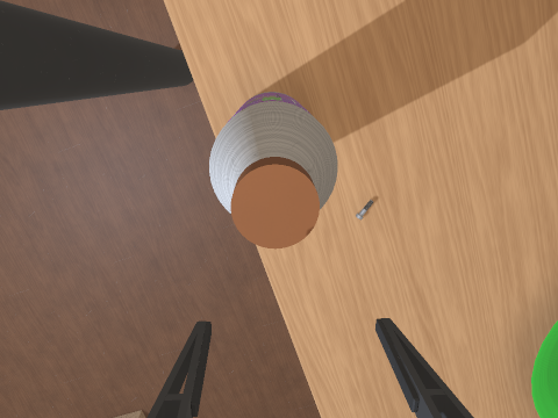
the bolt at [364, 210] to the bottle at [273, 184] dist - 212 mm.
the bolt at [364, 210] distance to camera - 332 mm.
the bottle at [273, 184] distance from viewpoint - 132 mm.
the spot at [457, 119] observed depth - 315 mm.
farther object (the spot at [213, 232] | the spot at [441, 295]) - The spot at [213, 232].
